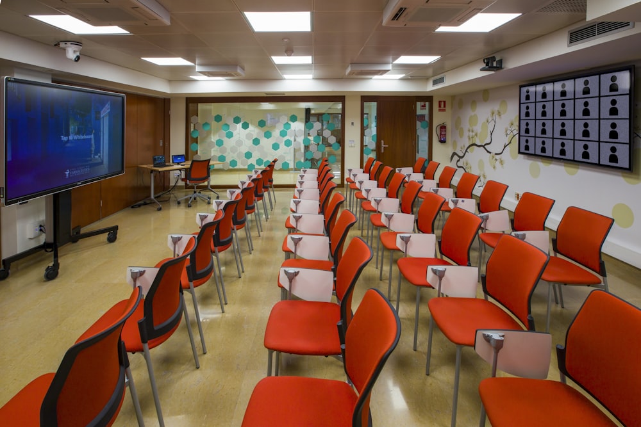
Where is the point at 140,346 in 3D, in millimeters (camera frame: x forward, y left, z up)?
(2143, 950, -704)

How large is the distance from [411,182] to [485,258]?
131 cm

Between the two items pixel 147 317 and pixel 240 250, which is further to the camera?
pixel 240 250

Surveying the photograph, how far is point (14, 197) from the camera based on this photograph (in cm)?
389

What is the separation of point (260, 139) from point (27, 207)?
22.2ft

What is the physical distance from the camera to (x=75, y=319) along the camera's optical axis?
3.53m

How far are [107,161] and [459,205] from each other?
4.87 m

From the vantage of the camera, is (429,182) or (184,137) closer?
(429,182)

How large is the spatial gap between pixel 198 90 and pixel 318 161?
12.1ft

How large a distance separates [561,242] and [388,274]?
1751 millimetres

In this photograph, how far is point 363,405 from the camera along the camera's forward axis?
1375mm

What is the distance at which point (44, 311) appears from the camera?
12.1 ft

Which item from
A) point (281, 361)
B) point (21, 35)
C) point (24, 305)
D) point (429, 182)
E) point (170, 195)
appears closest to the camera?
point (281, 361)

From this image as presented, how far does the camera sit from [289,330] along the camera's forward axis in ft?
7.36

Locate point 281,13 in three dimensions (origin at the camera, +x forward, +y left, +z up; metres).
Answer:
(4.32, 0.42, 2.13)

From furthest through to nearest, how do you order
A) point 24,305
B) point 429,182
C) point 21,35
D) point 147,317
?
point 429,182, point 21,35, point 24,305, point 147,317

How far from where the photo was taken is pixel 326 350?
6.73 ft

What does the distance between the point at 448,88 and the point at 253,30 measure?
5588 mm

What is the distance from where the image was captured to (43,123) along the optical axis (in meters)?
4.34

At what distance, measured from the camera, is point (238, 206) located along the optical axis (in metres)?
4.70

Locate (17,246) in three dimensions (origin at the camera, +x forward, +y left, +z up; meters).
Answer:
(5.15, 3.85, -0.42)

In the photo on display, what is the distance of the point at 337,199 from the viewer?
404cm

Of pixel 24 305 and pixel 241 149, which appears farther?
pixel 241 149
